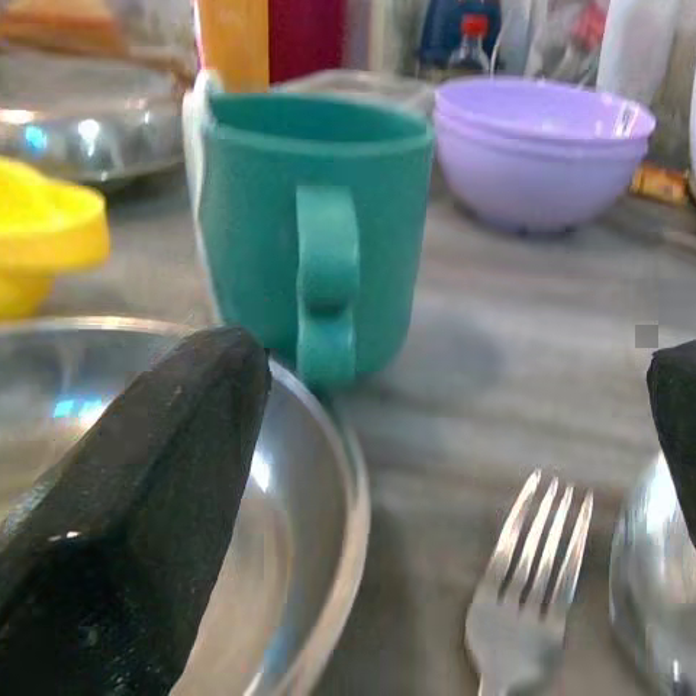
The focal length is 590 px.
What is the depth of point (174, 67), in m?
0.504
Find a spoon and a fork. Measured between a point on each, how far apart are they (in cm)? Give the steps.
Spoon: pixel (659, 609), depth ≈ 14.3 cm
Fork: pixel (525, 609), depth ≈ 14.4 cm
Gap in the image plane ≈ 3.3 cm
Depth gap = 14.4 - 14.3 = 0.1 cm
Straight-line distance = √(gap in the image plane² + depth gap²) = √(3.3² + 0.1²) = 3.3 cm
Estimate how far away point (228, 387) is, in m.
0.080
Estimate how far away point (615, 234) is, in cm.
38.6
